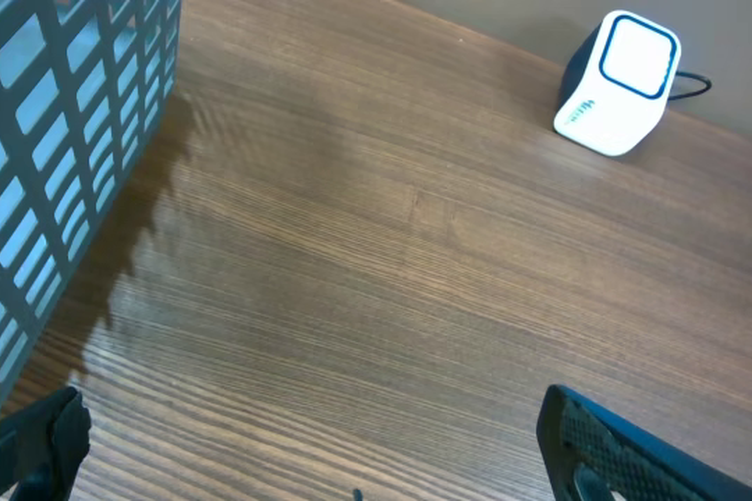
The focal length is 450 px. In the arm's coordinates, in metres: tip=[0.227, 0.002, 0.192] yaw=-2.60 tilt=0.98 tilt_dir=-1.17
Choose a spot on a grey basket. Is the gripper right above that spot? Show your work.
Grey basket: pixel (21, 84)
Where the gripper would land: (238, 470)
Error right in the image ~ -0.096 m
Error up in the image ~ 0.106 m
Image right, in the arm's axes = (cos(yaw), sin(yaw)) = (cos(-2.60), sin(-2.60)) = (-0.857, -0.516)
Image up, in the arm's axes = (-sin(yaw), cos(yaw)) = (0.516, -0.857)
Move = error right * image right + error up * image up = -0.096 * (-0.857, -0.516) + 0.106 * (0.516, -0.857) = (0.137, -0.041) m
Target = tip + move = (0.227, 0.002) + (0.137, -0.041) = (0.364, -0.039) m
Distance to move = sqrt(0.137**2 + (-0.041)**2) = 0.143 m
Lined up (within 0.02 m)? 0.143 >= 0.02, so no
